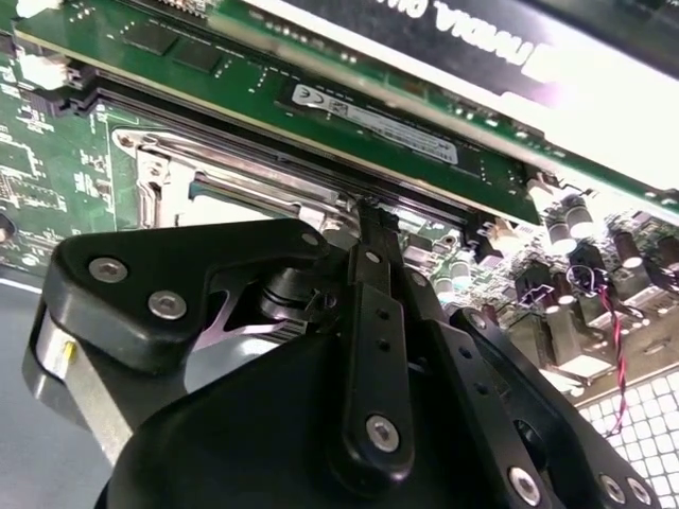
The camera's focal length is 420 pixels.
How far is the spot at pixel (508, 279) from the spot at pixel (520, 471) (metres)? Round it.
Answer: About 0.13 m.
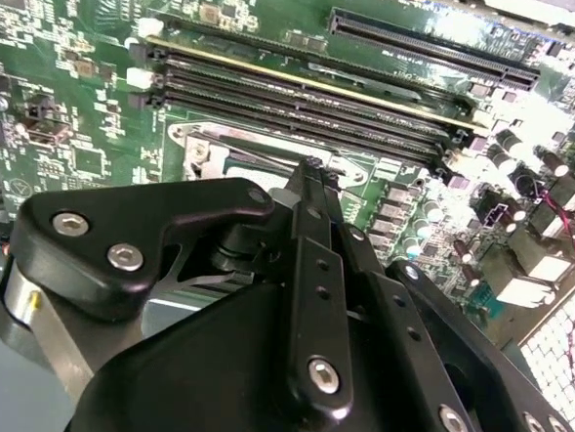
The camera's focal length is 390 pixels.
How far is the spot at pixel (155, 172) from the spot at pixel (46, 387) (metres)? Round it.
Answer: About 0.13 m.
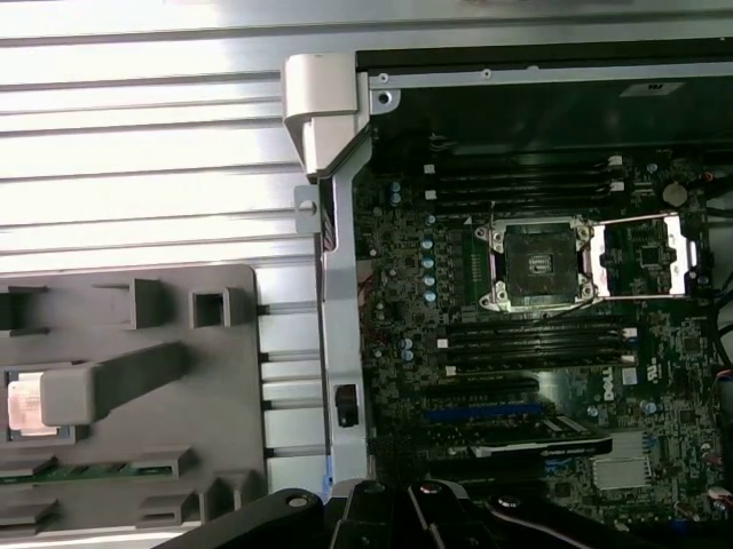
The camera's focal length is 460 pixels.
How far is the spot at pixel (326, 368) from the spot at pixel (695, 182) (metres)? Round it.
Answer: About 0.35 m.
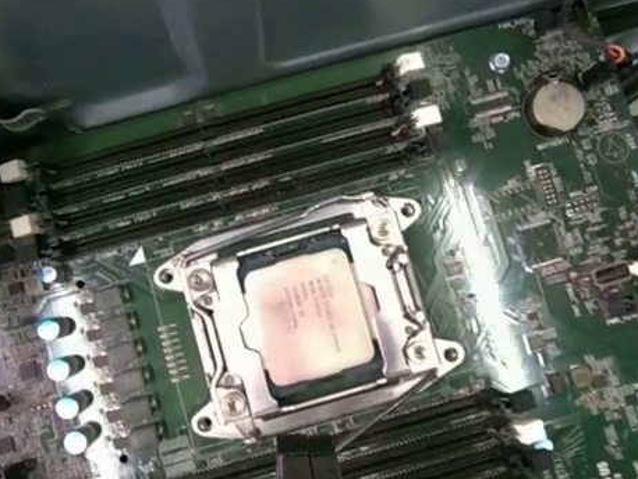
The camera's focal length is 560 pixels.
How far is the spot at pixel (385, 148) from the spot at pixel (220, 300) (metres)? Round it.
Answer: About 0.08 m.
